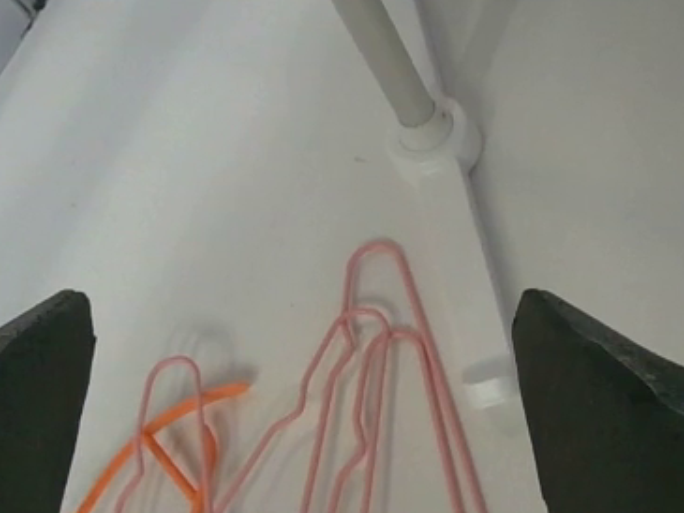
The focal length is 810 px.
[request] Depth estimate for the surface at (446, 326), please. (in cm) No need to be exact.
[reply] Approximately 48 centimeters.
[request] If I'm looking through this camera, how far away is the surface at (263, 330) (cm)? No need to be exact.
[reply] It's 53 centimeters away.
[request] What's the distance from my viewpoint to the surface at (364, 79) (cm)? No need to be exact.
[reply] Roughly 59 centimeters from the viewpoint.
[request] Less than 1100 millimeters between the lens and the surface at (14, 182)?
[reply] yes
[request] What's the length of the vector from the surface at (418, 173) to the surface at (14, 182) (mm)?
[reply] About 388 millimeters, straight-line.
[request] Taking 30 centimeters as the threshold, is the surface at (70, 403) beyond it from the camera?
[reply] no
